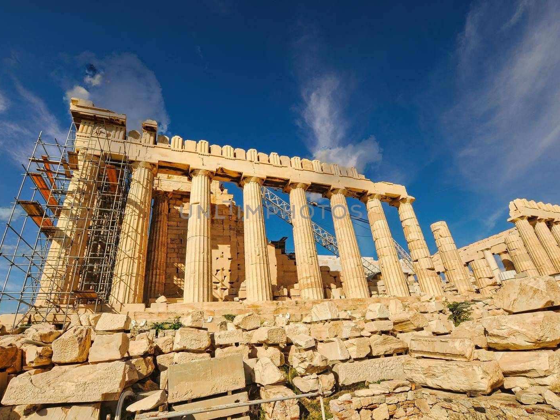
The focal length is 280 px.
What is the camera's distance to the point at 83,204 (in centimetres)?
1265

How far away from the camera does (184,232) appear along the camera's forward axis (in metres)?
18.6

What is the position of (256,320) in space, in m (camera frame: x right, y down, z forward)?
(-0.67, 3.12, 8.01)

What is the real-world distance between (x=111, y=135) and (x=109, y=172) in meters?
1.92

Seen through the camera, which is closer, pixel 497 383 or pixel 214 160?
pixel 497 383

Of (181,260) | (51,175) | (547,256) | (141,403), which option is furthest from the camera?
(547,256)

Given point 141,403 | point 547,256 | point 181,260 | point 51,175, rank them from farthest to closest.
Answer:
1. point 547,256
2. point 181,260
3. point 51,175
4. point 141,403

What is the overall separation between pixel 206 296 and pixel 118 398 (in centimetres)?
798

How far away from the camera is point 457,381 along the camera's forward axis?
5.44 meters

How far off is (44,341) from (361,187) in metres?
18.4

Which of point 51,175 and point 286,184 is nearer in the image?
point 51,175

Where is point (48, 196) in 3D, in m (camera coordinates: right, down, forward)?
(-10.72, -0.64, 12.79)

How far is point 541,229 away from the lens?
2609 centimetres

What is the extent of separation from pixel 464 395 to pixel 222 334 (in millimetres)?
5028

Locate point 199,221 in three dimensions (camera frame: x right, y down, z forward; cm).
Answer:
(-398, 58, 1390)

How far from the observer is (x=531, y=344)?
5.25 m

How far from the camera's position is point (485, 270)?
2359 cm

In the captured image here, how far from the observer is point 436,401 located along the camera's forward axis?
556 cm

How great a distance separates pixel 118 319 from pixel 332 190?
1526cm

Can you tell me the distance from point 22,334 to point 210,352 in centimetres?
435

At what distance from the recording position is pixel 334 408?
18.4ft

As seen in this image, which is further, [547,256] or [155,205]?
[547,256]

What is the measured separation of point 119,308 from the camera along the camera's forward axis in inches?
432
